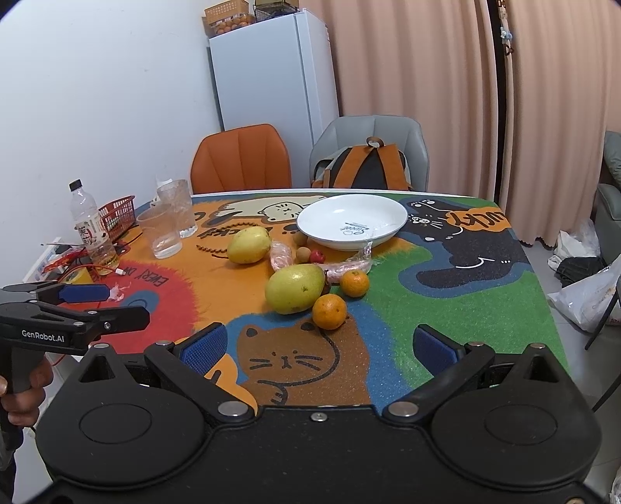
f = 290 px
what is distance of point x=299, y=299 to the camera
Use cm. The depth is 35.6 cm.
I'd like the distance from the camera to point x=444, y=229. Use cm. I'd estimate 53.0 cm.
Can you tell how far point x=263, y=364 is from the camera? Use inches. Its depth is about 12.4 in.
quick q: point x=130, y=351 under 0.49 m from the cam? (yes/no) Yes
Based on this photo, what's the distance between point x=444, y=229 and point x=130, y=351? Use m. 0.586 m
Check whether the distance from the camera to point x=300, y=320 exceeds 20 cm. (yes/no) Yes
